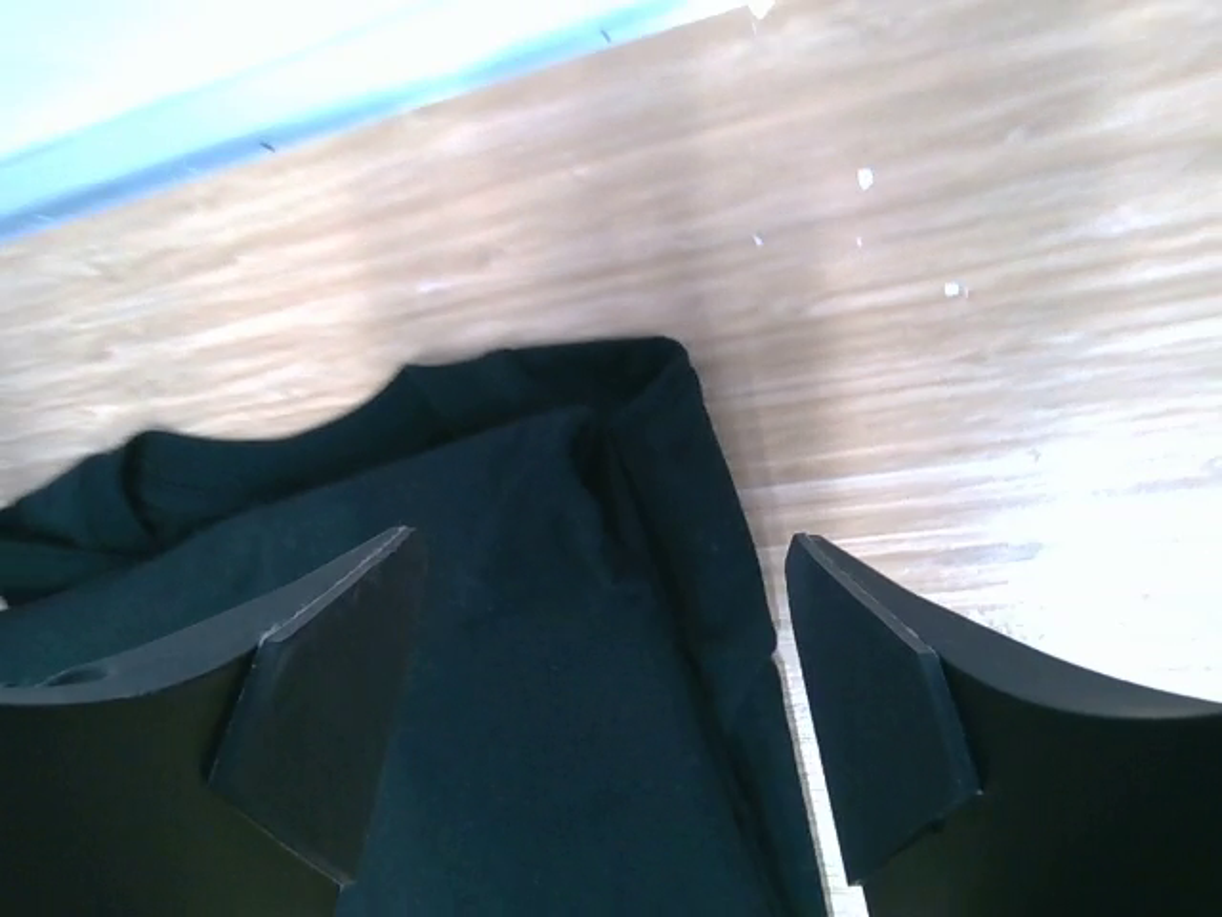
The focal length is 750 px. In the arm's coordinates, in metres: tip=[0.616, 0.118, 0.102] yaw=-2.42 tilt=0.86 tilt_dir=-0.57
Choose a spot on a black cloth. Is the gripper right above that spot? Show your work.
Black cloth: pixel (592, 759)
Where the gripper would land: (672, 510)
Error right in the image ~ -0.022 m
Error up in the image ~ -0.072 m
Image right, in the arm's axes = (cos(yaw), sin(yaw)) = (cos(-2.42), sin(-2.42)) = (-0.751, -0.661)
Image up, in the arm's axes = (-sin(yaw), cos(yaw)) = (0.661, -0.751)
Move = error right * image right + error up * image up = -0.022 * (-0.751, -0.661) + (-0.072) * (0.661, -0.751) = (-0.031, 0.069) m
Target = tip + move = (0.616, 0.118) + (-0.031, 0.069) = (0.585, 0.187) m
Distance to move = sqrt((-0.031)**2 + 0.069**2) = 0.076 m
Lined up (within 0.02 m)? 0.076 >= 0.02, so no
